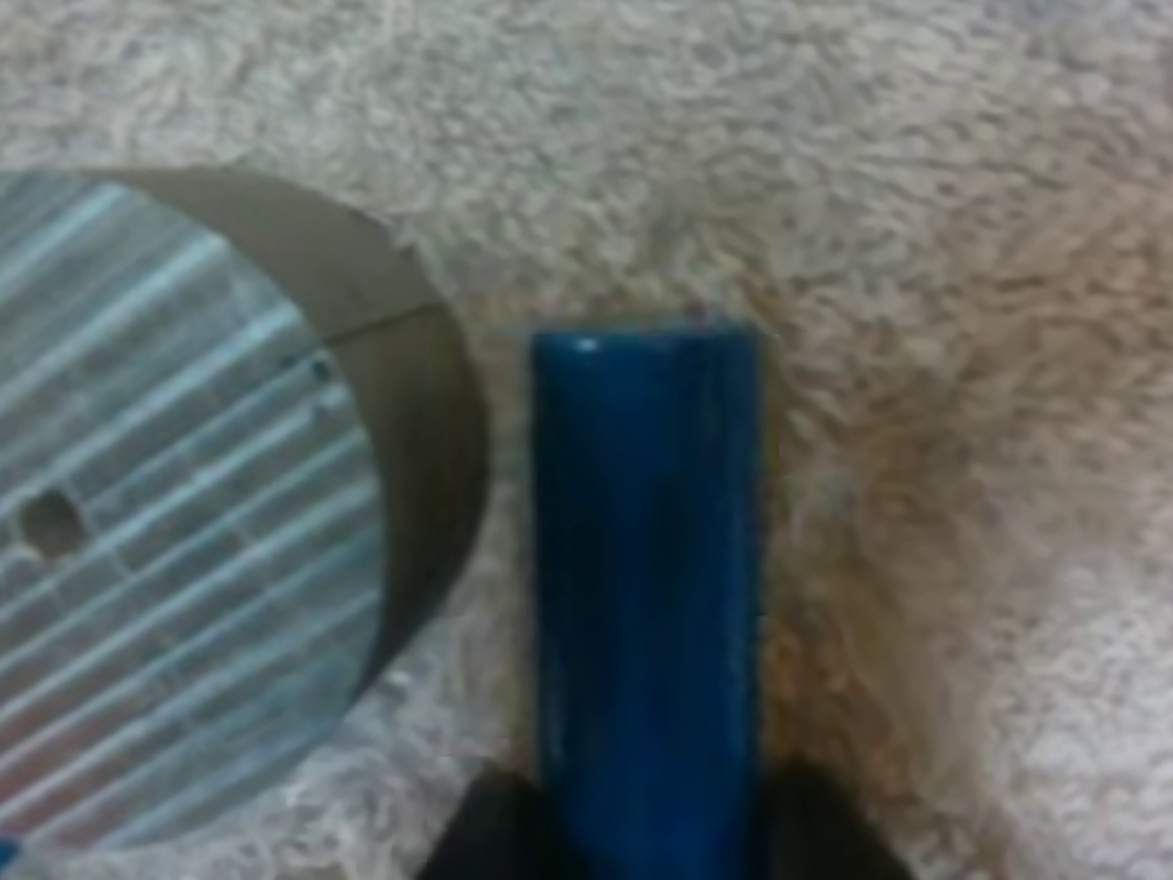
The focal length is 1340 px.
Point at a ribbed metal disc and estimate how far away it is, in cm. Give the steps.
Location: (124, 526)
Endpoints: (123, 188), (123, 843)
Span in the image = 843 - 188 = 655 px
True span ~ 4.7 cm
Distance from the camera = focal length * true span / span in the image = 1340 * 4.7 / 655 = 9.6 cm
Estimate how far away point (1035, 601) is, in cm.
11.2
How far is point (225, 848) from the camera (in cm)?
13.0
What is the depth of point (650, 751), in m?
0.089
